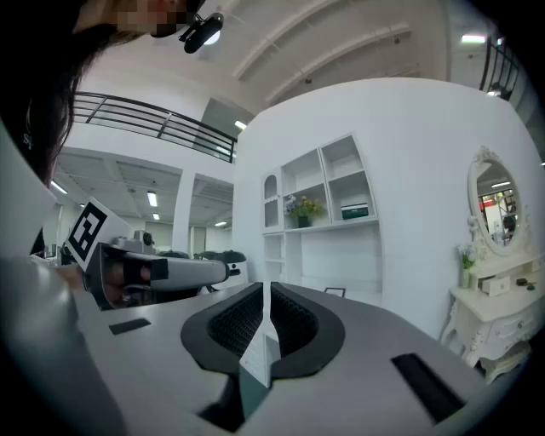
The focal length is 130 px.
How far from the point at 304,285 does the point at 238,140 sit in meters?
3.317

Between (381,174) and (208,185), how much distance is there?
117.84 inches

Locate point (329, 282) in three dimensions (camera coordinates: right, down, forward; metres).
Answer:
(0.484, 0.546, 0.950)

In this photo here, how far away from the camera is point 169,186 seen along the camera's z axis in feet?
9.066

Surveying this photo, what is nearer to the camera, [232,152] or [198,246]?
[232,152]

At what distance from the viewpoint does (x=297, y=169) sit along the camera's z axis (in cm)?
125.4

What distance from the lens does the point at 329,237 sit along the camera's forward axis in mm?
1026

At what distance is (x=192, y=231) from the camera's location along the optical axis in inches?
242.76

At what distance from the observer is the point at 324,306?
6.4cm

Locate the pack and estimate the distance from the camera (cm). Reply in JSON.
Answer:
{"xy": [355, 211], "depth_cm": 70.4}

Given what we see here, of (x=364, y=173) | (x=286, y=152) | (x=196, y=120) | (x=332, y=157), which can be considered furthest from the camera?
(x=196, y=120)

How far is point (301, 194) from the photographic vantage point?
1.088 m

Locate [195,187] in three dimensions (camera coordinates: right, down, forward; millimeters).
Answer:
(-1770, -673, 2688)

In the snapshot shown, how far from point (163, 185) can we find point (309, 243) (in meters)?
3.594

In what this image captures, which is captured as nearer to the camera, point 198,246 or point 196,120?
point 196,120

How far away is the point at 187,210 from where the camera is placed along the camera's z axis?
5.986 ft

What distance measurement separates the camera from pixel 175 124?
2.006 m

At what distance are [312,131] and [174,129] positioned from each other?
273.4 cm
